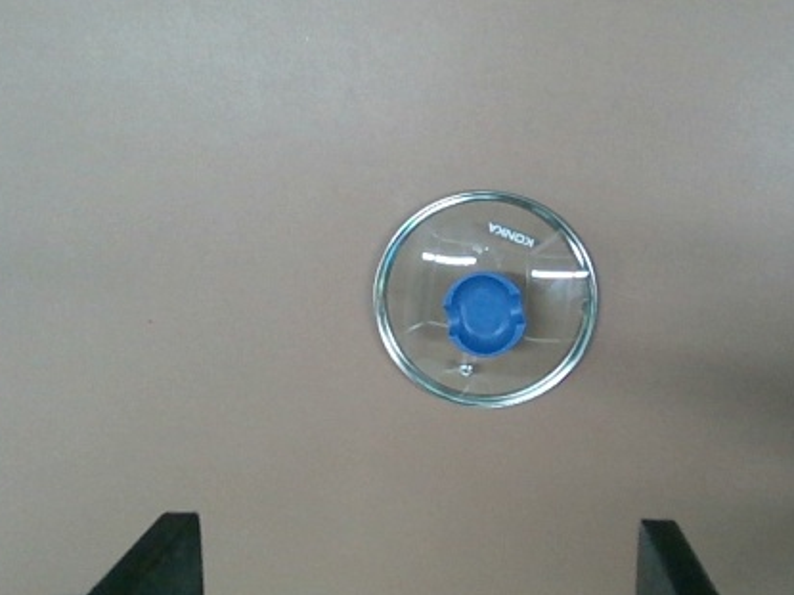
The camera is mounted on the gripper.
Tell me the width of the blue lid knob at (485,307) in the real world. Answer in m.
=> 0.055 metres
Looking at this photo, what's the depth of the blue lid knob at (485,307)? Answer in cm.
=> 52.9 centimetres
